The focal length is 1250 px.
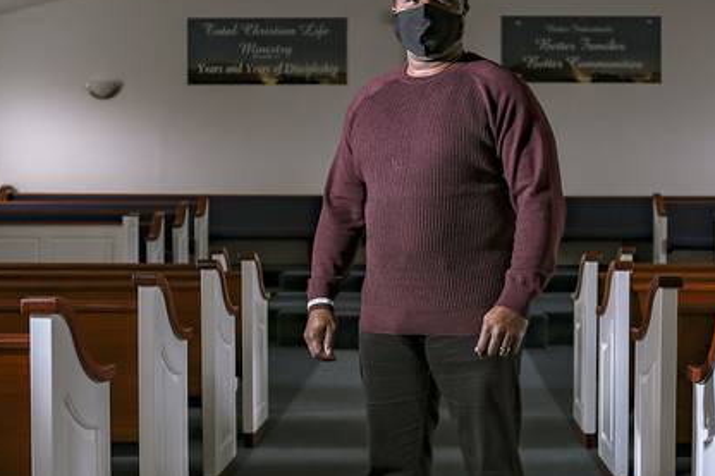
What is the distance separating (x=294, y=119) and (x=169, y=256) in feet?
8.30

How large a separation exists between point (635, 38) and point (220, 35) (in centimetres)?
392

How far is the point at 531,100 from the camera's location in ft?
7.43

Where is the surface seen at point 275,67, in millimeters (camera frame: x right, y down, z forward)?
(-766, -1606, 11934)

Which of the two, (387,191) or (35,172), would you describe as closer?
(387,191)

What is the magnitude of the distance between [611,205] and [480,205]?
8951 mm

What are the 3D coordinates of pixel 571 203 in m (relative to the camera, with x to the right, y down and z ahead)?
(1.90, -0.31, 11.00)

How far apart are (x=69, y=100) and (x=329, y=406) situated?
725 cm

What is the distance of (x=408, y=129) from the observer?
234cm

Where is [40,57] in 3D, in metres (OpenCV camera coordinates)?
(-2.99, -1.70, 12.08)

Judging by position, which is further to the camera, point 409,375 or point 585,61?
point 585,61

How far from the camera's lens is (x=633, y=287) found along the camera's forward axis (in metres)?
4.25

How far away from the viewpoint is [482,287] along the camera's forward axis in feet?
7.53

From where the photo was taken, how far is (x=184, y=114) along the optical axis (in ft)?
39.5

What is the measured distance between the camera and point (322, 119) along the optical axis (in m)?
11.9

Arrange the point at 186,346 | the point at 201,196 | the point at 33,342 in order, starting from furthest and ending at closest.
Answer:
the point at 201,196, the point at 186,346, the point at 33,342

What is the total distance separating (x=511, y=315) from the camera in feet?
7.16

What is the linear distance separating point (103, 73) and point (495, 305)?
10.3 m

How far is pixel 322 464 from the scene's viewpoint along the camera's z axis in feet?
14.4

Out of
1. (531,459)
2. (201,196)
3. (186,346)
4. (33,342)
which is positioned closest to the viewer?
(33,342)

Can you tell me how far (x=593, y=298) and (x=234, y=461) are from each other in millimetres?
1532

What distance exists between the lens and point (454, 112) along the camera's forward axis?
2298 mm

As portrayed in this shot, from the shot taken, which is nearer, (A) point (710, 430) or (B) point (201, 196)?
(A) point (710, 430)
